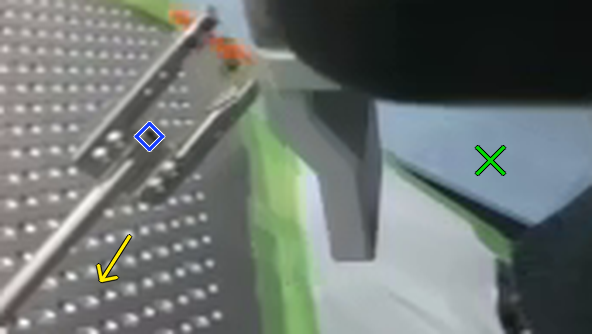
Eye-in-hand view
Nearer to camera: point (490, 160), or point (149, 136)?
point (149, 136)
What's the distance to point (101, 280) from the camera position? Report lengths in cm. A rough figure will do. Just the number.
49
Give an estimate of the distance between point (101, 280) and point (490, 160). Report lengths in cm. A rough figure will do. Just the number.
60
